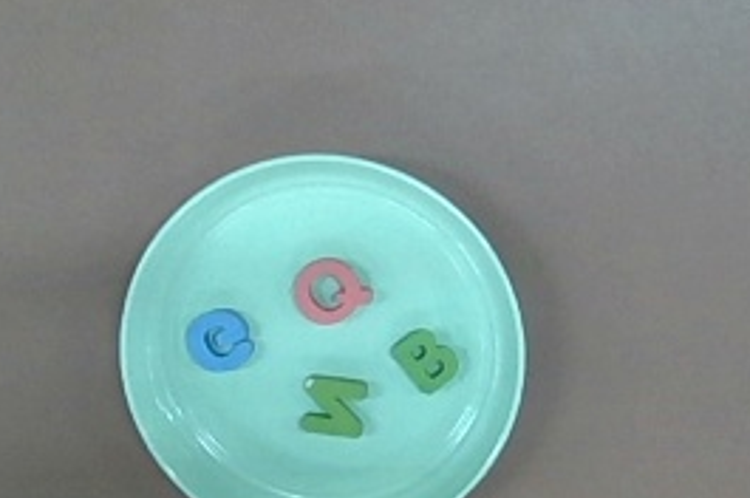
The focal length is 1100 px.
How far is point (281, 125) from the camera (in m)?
0.531
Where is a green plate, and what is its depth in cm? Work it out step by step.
Pixel: (324, 352)
Edges: (123, 352), (525, 352)
Size in the image = 525 − 123 = 402 px
Physical size ≈ 19.6 cm
Depth = focal length × physical size ÷ size in the image = 1100 × 19.6 ÷ 402 = 53.6 cm
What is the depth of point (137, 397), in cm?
53.9
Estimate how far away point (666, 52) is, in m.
0.522
